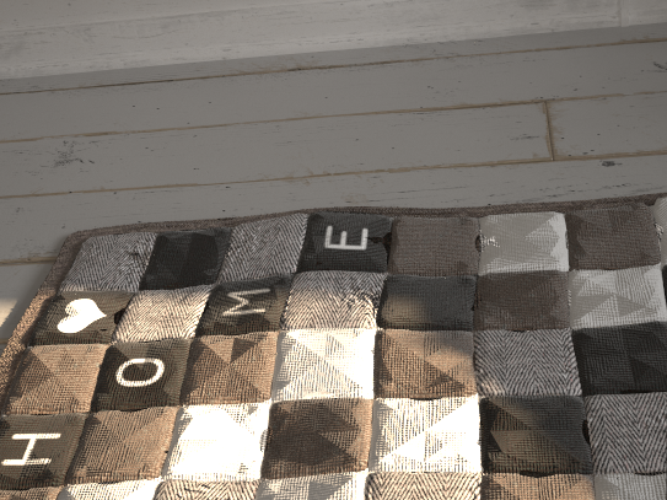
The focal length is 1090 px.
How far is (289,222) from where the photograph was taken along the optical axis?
1398 mm

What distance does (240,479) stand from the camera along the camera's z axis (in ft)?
3.57

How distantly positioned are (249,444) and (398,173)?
515 millimetres

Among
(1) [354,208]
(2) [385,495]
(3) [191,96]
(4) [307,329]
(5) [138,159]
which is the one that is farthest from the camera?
(3) [191,96]

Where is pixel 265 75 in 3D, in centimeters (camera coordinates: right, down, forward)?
(-11, -29, 178)

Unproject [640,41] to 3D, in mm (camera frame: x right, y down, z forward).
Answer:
(483, -329, 1697)

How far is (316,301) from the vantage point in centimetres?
126

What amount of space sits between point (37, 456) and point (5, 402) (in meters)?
0.10

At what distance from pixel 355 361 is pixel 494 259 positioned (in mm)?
230

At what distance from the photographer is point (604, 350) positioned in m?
1.14

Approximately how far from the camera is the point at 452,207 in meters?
1.42

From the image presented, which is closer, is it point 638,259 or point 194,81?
point 638,259

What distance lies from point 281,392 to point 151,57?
88cm

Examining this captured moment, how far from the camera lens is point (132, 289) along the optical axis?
1.35 m

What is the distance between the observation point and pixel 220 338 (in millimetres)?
1240

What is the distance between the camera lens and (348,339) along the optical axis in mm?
1207

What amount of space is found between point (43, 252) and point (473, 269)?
0.58 m

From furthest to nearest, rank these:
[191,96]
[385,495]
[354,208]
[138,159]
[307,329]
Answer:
[191,96] > [138,159] > [354,208] > [307,329] > [385,495]

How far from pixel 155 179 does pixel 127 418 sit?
50cm

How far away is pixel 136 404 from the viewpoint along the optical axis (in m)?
1.18

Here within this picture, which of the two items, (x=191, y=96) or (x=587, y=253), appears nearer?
(x=587, y=253)

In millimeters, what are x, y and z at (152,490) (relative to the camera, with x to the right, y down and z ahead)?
(-178, 238, 1081)
